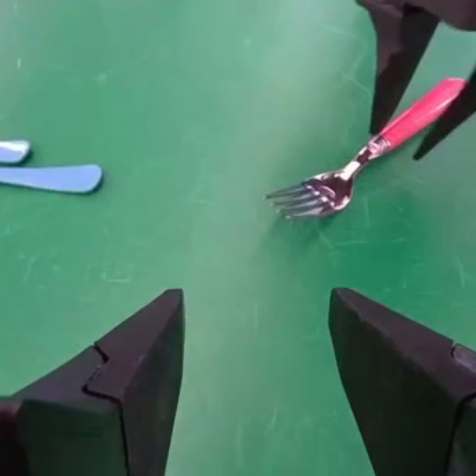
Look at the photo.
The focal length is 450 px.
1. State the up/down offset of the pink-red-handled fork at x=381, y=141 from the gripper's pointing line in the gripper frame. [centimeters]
up 1.5
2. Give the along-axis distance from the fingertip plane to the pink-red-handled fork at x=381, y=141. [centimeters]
16.9
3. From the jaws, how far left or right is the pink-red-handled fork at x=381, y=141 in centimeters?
right 8.5
